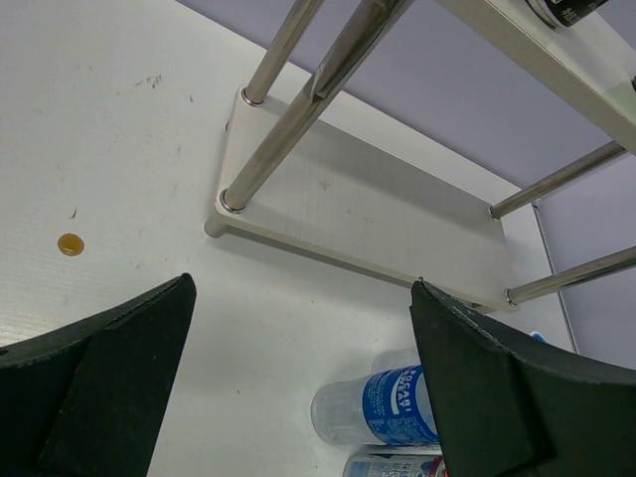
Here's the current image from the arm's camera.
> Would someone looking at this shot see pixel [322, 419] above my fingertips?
no
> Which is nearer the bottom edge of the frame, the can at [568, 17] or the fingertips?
the fingertips
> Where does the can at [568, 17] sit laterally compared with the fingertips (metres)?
right: 0.169 m
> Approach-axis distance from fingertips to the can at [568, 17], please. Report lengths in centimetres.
approximately 19.6 cm
